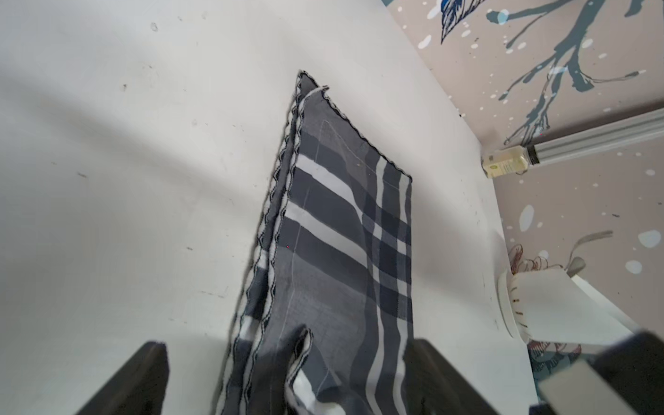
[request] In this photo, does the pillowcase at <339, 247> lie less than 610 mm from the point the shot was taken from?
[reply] Yes.
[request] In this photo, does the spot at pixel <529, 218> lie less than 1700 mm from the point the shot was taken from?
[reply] Yes.
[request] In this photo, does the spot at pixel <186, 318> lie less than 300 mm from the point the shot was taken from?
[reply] Yes.
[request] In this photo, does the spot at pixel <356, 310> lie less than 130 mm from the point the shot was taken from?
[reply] No.
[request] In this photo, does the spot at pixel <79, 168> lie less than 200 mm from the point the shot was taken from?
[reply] Yes.
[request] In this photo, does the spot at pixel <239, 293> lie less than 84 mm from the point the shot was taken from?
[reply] No.
